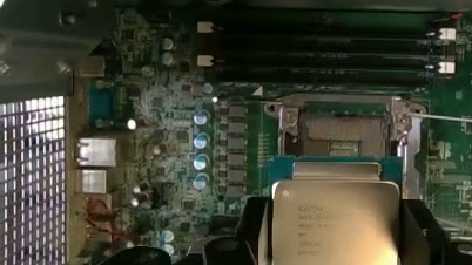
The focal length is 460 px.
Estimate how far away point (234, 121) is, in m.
0.298
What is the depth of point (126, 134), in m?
0.290
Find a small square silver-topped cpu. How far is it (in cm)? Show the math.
Location: (336, 229)
Edge pixels: (272, 235), (397, 235)
Apparent span = 397 - 272 = 125 px
Real span ≈ 3.8 cm
Distance = focal length · real span / apparent span = 460 · 3.8 / 125 = 14.0 cm
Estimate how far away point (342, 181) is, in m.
0.145
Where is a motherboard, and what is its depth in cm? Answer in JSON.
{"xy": [202, 95], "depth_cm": 30.1}
